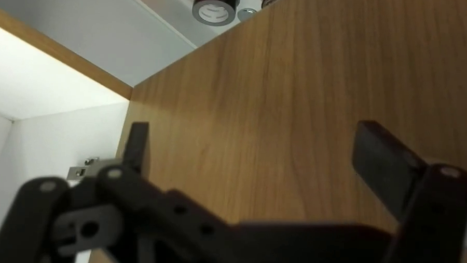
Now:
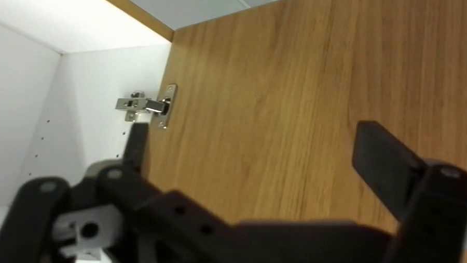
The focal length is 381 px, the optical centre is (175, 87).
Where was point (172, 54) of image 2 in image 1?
[129, 113]
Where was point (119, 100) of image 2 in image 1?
[71, 169]
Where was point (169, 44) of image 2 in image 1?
[126, 102]
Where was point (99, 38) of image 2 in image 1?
[51, 100]
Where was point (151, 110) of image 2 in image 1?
hidden
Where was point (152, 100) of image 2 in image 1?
hidden
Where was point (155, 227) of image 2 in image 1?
on the gripper
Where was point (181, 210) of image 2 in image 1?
on the gripper
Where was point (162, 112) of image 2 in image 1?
hidden
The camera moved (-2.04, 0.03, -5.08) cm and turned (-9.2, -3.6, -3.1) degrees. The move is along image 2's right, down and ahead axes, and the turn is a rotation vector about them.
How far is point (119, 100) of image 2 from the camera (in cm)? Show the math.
In image 1: (71, 169)
Lens distortion: small
With the camera's turn undone = (71, 169) rotated by (9.2, 3.6, 3.1) degrees = (96, 101)
Parallax in x = 96 − 119 = -23 px
Pixels from centre = 96 − 175 = -79 px
Depth = (focal length × move right − pixels from centre × move ahead) ÷ parallax = (381 × (-2.04) − (-79) × (-5.08)) ÷ (-23) = (-777.24 − 401.32) ÷ (-23) = -1178.56 ÷ (-23) = 51.2 cm
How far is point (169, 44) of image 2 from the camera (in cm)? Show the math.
In image 1: (126, 102)
Lens distortion: small
With the camera's turn undone = (126, 102) rotated by (9.2, 3.6, 3.1) degrees = (151, 39)
Parallax in x = 151 − 169 = -18 px
Pixels from centre = 151 − 175 = -24 px
Depth = (focal length × move right − pixels from centre × move ahead) ÷ parallax = (381 × (-2.04) − (-24) × (-5.08)) ÷ (-18) = (-777.24 − 121.92) ÷ (-18) = -899.16 ÷ (-18) = 50.0 cm
